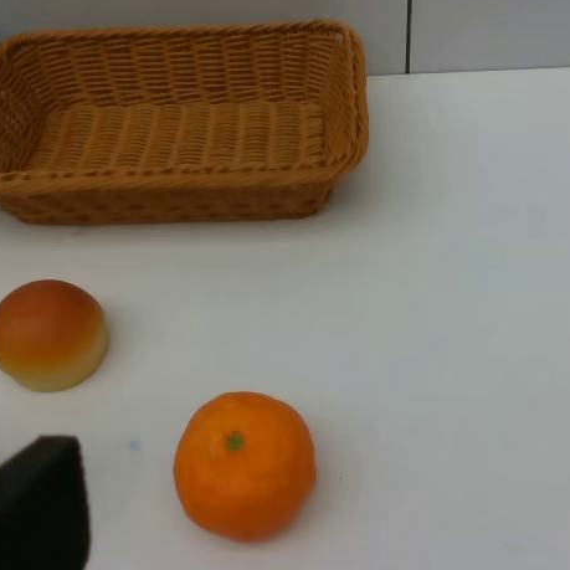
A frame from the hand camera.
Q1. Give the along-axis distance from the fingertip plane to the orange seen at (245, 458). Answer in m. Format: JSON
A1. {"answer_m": 0.203}

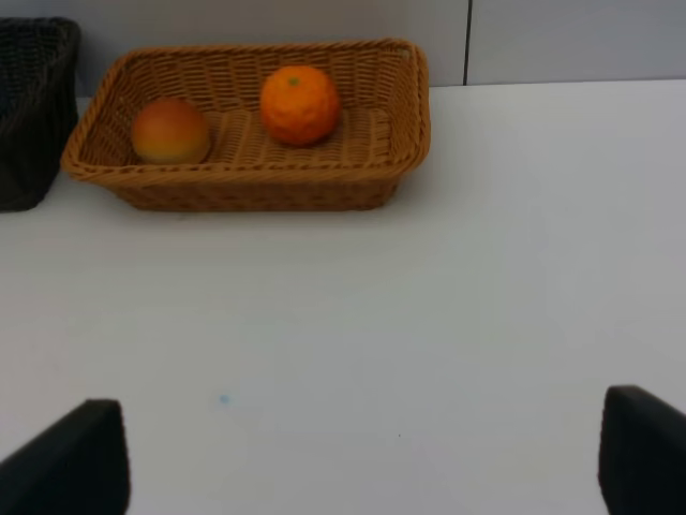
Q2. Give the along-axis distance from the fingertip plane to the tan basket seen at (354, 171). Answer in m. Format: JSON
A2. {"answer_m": 0.377}

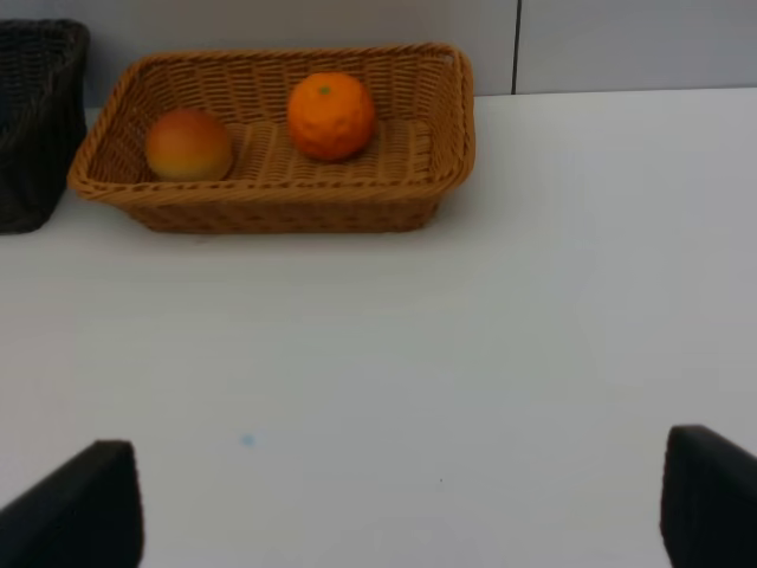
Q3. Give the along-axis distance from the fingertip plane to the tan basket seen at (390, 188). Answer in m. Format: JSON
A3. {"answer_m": 0.377}

